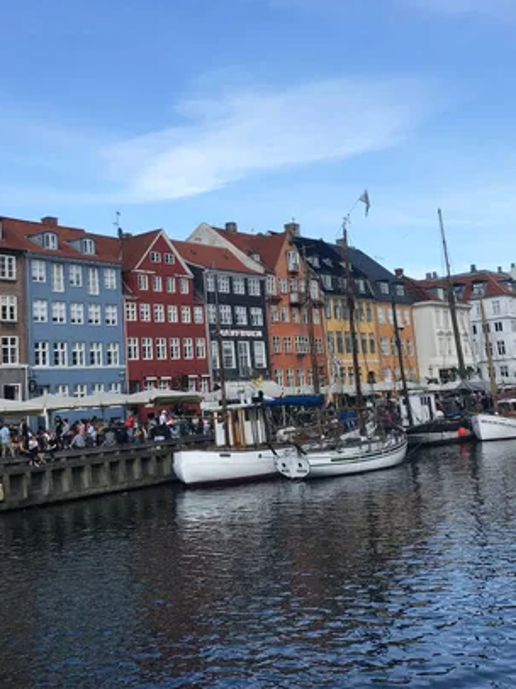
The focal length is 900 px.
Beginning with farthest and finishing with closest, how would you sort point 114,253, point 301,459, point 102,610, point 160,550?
point 114,253 → point 301,459 → point 160,550 → point 102,610

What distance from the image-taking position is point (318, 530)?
30491 millimetres

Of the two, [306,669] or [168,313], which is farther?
[168,313]

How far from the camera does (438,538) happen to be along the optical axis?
27.2 meters

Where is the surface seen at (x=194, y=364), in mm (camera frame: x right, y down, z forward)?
(-5294, 1609, 74881)

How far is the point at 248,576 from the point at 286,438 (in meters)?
29.6

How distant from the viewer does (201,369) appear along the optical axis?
75.3 m

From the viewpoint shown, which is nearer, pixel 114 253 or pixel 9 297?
pixel 9 297

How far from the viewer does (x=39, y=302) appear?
63.0 metres

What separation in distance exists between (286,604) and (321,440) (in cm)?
3277

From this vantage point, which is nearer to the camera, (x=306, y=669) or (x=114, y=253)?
(x=306, y=669)

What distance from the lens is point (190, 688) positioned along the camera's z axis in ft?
50.7

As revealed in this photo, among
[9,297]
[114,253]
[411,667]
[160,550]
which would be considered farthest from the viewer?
[114,253]

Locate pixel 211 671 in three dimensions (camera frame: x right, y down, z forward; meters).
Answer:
(-0.83, 5.73, 16.21)

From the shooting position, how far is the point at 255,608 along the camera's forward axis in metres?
20.3

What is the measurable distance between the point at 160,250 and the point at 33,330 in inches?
615

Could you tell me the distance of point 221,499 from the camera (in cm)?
4193

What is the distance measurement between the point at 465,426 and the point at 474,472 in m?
22.6

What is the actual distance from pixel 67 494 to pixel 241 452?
965 centimetres

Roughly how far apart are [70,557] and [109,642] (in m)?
10.3

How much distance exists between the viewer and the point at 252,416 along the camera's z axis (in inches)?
2028

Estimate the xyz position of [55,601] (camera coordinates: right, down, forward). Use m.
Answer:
(-4.91, 6.20, 22.07)

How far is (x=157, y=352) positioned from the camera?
72.1 meters
